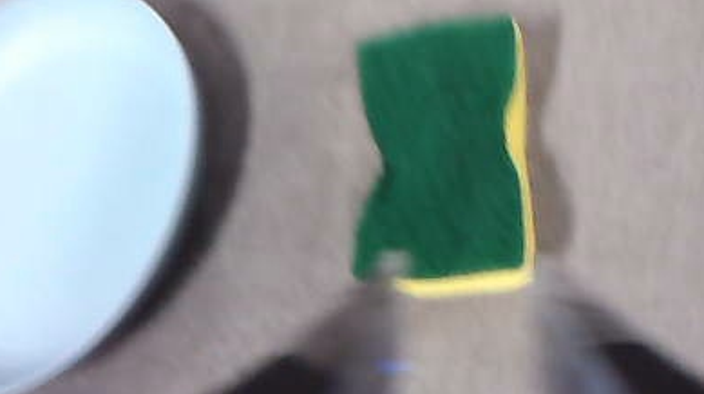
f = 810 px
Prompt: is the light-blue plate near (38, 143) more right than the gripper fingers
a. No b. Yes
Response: a

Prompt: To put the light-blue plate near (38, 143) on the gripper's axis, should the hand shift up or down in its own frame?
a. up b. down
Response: b

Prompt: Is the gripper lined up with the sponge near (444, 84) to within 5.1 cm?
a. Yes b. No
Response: a

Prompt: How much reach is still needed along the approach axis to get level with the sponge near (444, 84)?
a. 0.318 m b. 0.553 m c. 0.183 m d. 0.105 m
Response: c

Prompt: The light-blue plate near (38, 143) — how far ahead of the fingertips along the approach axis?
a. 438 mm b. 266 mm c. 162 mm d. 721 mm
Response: b

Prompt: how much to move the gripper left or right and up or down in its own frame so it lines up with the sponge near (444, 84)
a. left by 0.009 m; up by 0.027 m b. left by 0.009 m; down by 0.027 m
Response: b

